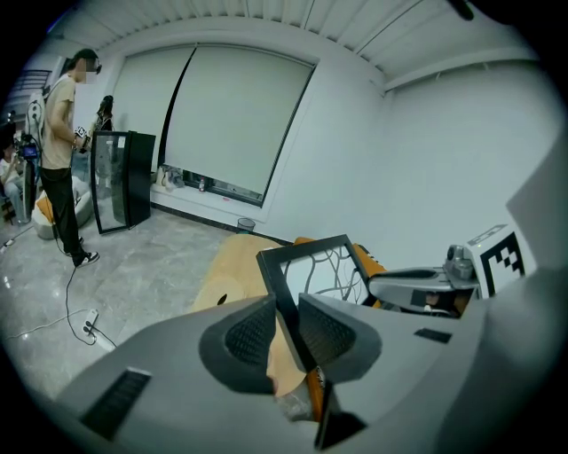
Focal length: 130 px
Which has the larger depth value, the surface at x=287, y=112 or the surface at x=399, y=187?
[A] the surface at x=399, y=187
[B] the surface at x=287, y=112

[B]

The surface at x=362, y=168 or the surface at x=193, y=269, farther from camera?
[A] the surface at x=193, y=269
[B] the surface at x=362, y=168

[B]

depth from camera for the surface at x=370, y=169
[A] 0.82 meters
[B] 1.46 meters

[B]

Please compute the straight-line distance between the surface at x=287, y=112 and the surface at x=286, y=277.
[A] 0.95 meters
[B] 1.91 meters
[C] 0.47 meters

[B]

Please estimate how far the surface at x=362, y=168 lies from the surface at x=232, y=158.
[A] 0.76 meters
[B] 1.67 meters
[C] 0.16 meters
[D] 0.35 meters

[B]

